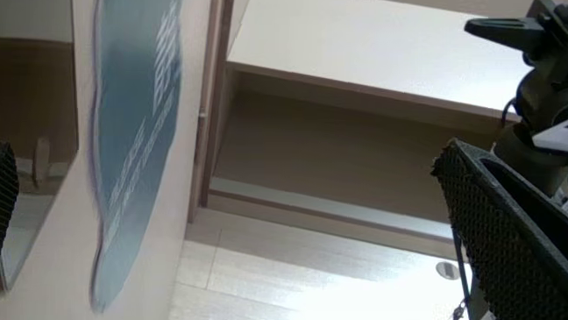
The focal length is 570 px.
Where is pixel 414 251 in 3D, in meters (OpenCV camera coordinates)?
(0.315, 0.229, 1.486)

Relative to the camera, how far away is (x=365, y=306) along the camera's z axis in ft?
4.294

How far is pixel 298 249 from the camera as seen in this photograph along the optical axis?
4.556ft

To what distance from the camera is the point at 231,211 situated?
142.6 centimetres

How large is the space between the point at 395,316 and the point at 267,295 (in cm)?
28.7

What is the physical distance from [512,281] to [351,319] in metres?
1.214

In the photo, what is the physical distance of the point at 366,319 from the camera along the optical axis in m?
1.280

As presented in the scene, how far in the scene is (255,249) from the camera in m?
1.355

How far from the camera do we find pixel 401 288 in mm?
1381

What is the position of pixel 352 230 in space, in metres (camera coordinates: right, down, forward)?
(0.163, 0.176, 1.454)

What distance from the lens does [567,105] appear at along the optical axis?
64.4cm

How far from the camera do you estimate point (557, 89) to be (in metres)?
0.643

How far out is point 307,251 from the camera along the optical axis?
4.565 feet

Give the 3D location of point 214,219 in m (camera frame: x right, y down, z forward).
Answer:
(-0.174, 0.148, 1.393)
